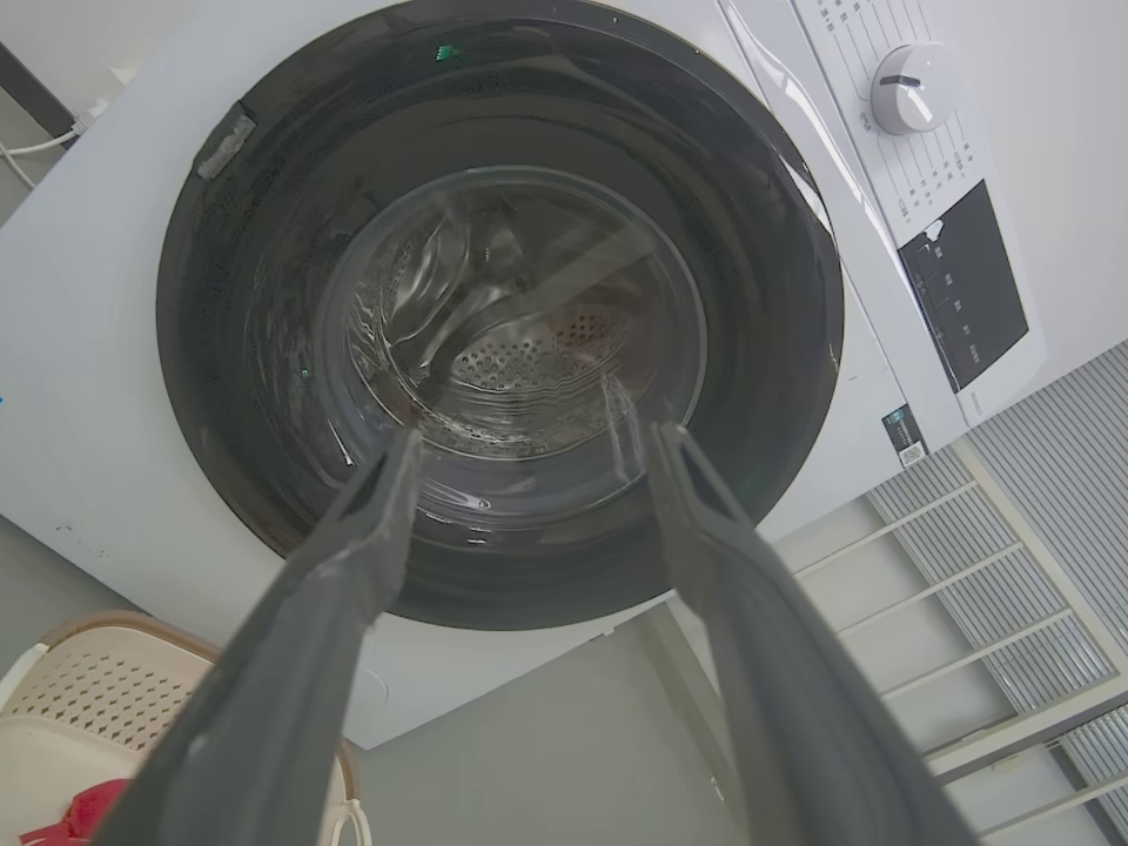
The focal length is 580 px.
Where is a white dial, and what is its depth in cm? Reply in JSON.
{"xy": [917, 84], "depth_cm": 36.5}
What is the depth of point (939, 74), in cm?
36.7
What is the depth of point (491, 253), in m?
0.466
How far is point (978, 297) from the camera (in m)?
0.461
